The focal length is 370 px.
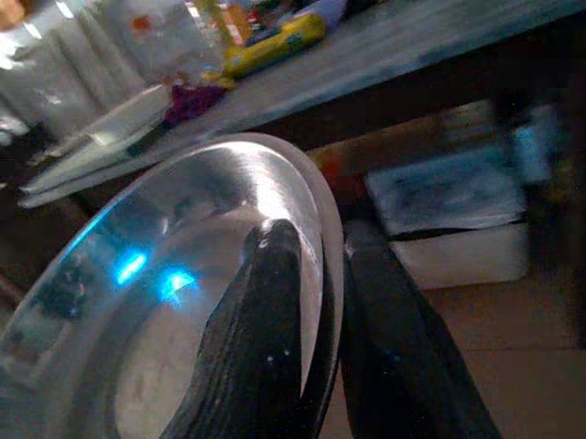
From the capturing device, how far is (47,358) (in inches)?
6.61

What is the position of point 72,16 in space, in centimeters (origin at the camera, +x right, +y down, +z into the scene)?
(-75.4, -67.1, 127.3)

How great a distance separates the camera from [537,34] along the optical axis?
428mm

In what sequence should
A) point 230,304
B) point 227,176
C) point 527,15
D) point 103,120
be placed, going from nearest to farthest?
point 230,304 < point 227,176 < point 527,15 < point 103,120

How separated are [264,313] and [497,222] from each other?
919mm

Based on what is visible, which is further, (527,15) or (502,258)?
(502,258)

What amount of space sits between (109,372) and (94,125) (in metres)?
0.814

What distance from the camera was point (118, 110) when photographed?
0.821 m

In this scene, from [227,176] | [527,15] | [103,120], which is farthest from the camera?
[103,120]

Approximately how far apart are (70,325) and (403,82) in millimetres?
470

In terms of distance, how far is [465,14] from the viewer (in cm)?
52.8

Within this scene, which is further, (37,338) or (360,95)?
(360,95)

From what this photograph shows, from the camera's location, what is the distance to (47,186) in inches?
36.88

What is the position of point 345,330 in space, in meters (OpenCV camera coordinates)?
(0.010, 0.023, 0.072)

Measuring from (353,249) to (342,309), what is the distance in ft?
0.042

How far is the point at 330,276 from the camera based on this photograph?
84 millimetres

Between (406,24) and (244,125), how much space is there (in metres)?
0.336

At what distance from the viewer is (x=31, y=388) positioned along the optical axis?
15.9 centimetres

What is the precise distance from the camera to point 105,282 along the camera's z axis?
190 mm

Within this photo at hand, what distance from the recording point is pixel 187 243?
0.616 feet

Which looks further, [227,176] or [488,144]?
[488,144]

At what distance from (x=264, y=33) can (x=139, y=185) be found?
83.5cm

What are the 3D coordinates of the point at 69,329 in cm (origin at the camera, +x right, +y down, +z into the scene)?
(-10.8, 5.6, 17.8)
